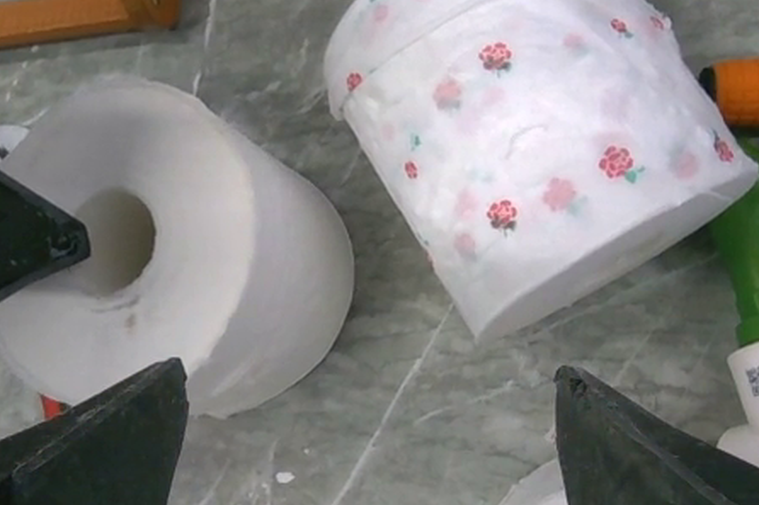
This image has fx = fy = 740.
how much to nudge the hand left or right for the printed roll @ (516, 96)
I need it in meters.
Close to 0.042m right.
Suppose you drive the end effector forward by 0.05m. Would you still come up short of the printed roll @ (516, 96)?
yes
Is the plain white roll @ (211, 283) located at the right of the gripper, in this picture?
no
